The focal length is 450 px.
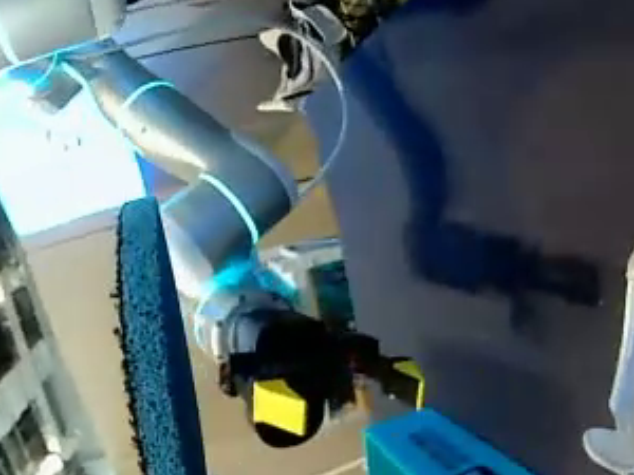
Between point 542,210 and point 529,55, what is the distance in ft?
0.537

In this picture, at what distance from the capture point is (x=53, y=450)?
6.438 metres

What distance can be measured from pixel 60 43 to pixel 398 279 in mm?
688

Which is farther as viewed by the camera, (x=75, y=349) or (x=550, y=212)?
(x=75, y=349)

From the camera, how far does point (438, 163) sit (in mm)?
624

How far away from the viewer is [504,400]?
22.31 inches

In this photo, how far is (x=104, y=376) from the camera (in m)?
2.240

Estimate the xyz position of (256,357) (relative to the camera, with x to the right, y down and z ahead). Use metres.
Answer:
(-0.046, 0.094, 0.340)

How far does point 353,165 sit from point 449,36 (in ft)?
1.326

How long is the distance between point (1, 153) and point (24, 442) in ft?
23.678

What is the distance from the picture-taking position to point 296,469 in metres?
2.488

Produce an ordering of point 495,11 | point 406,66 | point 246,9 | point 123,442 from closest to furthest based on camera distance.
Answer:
point 495,11, point 406,66, point 246,9, point 123,442

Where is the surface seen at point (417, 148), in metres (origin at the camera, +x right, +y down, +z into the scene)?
(0.156, -0.136, 0.663)

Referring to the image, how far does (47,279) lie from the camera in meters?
2.009

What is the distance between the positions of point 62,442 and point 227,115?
7.456 meters

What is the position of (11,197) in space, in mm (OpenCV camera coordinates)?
(-1272, -218, 1582)

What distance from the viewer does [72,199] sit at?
1.748m

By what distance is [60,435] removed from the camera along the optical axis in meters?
6.607

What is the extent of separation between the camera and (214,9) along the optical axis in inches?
76.30

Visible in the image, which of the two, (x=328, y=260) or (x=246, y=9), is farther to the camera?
(x=246, y=9)

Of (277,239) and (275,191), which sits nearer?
(275,191)

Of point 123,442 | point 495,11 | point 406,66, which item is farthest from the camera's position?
point 123,442

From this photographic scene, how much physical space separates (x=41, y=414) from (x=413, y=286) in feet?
27.377
